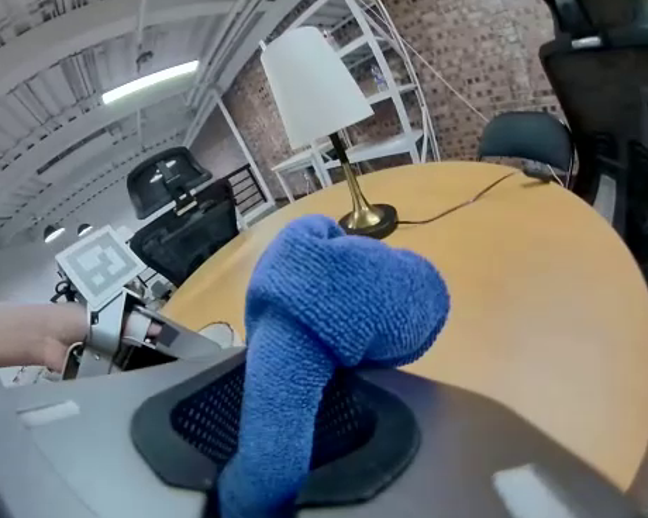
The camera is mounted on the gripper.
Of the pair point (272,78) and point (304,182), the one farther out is point (304,182).
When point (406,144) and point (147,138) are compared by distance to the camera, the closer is point (406,144).
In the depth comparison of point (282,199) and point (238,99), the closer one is point (238,99).
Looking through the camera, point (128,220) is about 310 cm away.
